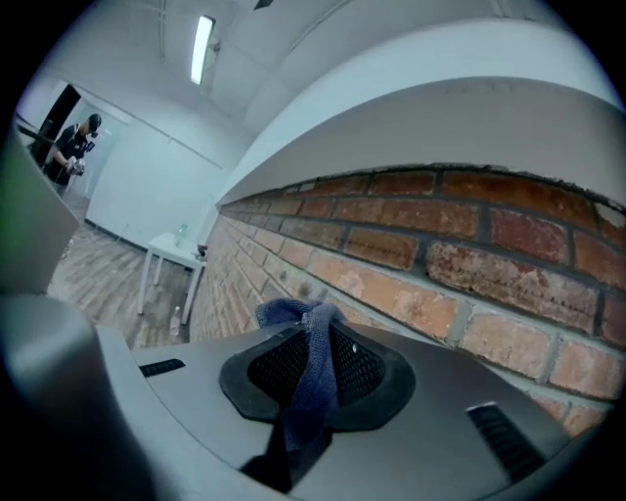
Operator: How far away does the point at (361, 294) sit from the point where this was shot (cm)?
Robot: 19.3cm.
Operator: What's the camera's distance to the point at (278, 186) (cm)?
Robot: 43.5cm.
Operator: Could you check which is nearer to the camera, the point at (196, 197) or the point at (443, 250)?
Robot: The point at (443, 250).
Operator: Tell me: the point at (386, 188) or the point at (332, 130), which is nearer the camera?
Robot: The point at (332, 130).
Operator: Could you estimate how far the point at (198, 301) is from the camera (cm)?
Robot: 104.7cm.
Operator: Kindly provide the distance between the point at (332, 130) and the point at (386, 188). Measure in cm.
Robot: 12.6cm.
